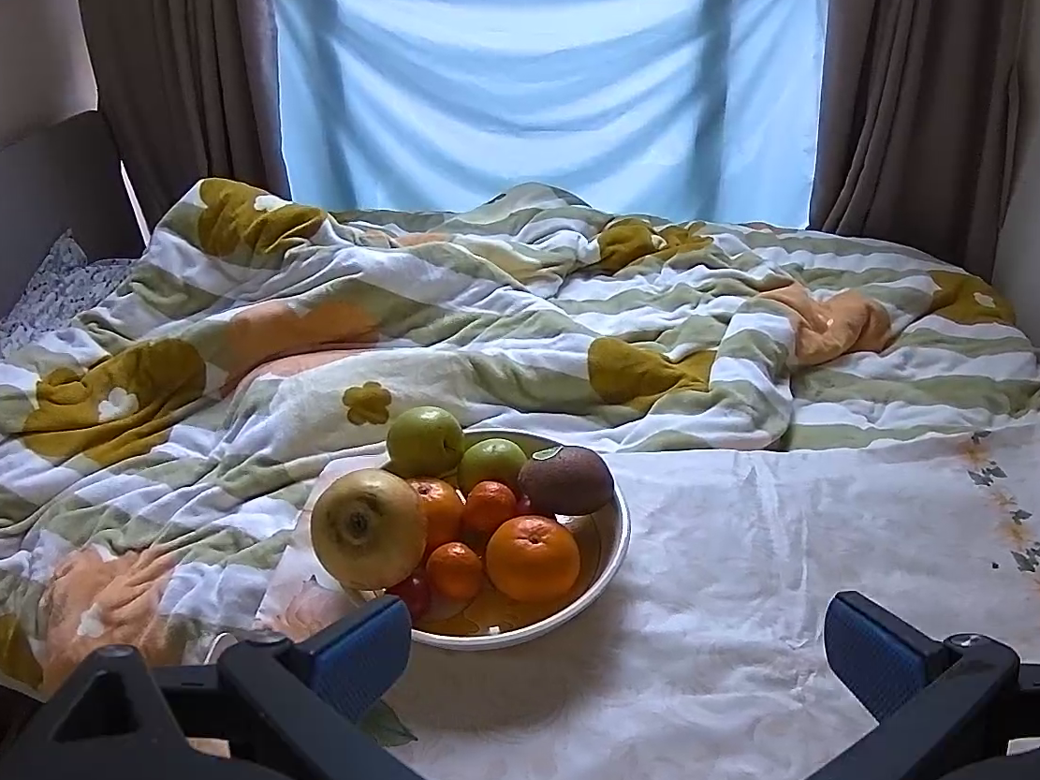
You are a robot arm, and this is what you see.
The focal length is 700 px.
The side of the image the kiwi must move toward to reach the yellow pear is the left.
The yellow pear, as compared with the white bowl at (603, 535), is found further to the left in the image.
